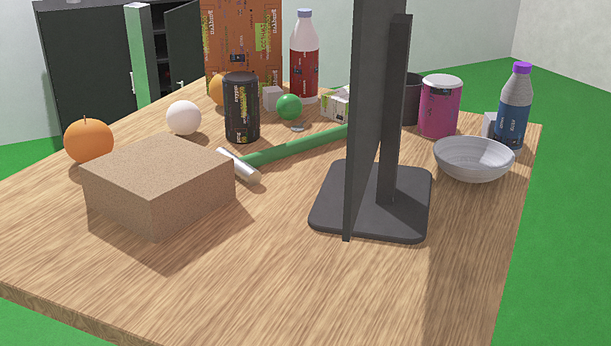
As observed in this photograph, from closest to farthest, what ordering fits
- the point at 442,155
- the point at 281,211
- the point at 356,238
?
the point at 356,238, the point at 281,211, the point at 442,155

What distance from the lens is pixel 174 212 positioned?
2.545 feet

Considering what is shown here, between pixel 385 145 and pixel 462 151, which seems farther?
pixel 462 151

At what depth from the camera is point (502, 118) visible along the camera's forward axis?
3.227ft

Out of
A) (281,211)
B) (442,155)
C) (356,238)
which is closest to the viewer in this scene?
(356,238)

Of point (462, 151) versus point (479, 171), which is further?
point (462, 151)

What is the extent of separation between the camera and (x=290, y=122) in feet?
3.730

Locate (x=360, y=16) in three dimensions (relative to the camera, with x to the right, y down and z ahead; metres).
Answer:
(0.047, -0.133, 0.479)

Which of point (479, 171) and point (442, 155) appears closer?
point (479, 171)

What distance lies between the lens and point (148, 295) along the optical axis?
26.51 inches

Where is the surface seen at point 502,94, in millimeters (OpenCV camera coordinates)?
(341, -137, 974)

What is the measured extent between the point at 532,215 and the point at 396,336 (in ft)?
7.004

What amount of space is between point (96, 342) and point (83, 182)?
1.202 metres

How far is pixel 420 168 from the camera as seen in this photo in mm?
946

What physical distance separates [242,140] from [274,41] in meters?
0.299

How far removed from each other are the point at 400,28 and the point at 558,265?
71.79 inches

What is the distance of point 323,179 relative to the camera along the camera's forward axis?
3.045 feet

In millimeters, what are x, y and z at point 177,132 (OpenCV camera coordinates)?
(-239, -76, 1052)

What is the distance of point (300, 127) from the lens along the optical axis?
1.104 meters

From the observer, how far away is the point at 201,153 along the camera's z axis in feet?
2.807

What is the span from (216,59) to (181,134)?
9.80 inches

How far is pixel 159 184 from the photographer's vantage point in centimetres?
76.9

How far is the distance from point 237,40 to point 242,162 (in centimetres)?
40.1
